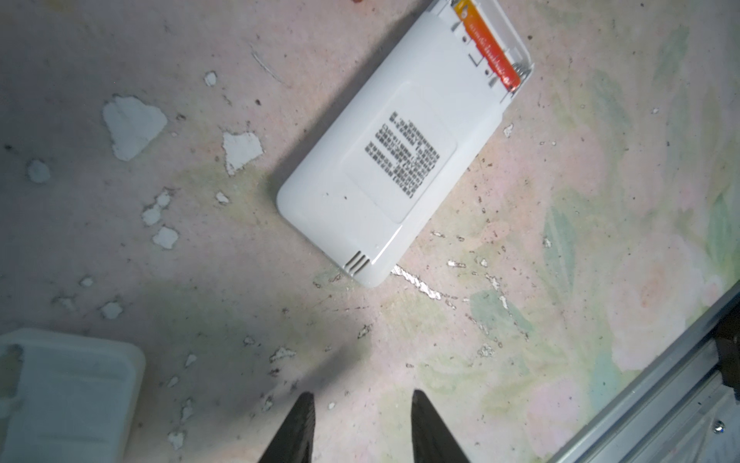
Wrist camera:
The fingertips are 28 millimetres off the table.
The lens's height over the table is 114 millimetres.
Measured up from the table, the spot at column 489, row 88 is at 16 millimetres.
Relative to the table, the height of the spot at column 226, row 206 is 0 millimetres.
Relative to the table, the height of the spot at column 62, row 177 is 0 millimetres.
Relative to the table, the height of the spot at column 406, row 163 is 17 millimetres.
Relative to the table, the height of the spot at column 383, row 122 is 17 millimetres.
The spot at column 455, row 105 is 17 millimetres above the table.
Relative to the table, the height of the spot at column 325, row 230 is 16 millimetres.
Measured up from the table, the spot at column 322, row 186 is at 17 millimetres.
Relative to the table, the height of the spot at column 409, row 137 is 17 millimetres.
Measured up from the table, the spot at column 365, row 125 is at 17 millimetres.
